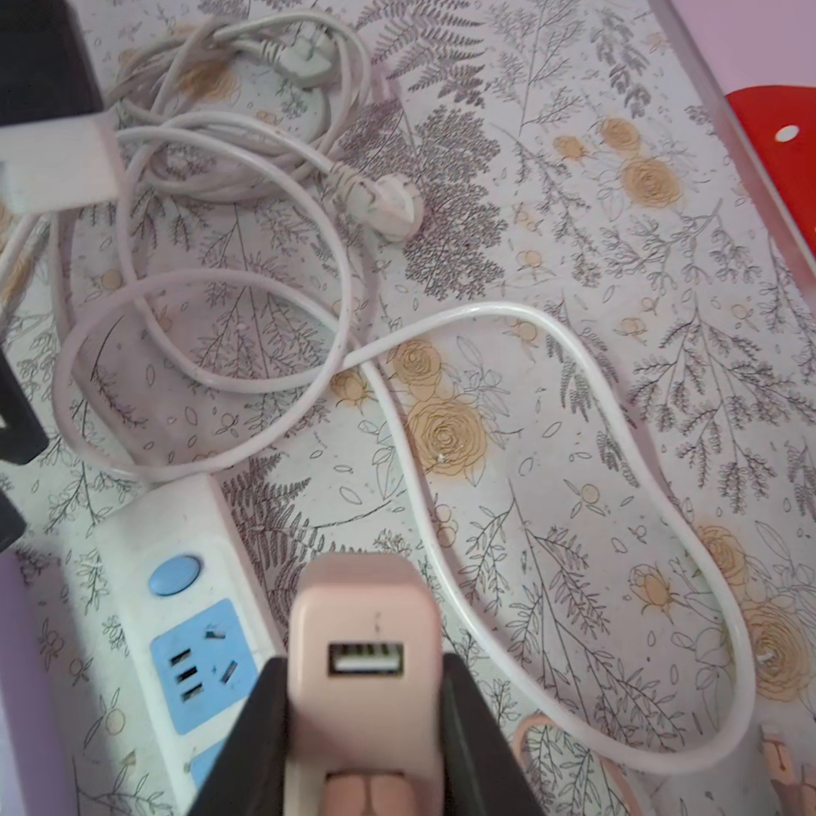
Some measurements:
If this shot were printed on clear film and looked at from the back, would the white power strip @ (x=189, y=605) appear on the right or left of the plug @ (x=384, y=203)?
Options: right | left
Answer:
right
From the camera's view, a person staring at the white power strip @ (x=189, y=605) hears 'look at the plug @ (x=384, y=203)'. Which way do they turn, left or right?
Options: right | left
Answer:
right
